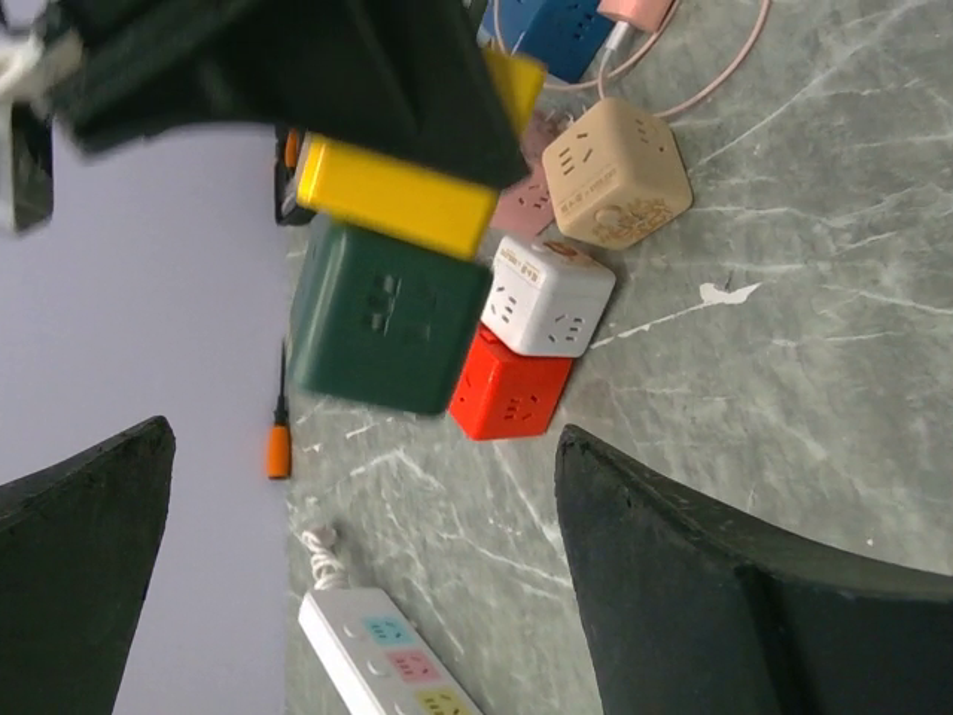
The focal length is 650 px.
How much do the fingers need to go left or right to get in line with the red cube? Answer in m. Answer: 0.08m to the right
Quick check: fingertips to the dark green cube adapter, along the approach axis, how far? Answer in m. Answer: 0.06m
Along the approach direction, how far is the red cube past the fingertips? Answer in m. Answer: 0.15m
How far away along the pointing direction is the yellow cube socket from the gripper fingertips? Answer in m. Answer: 0.08m
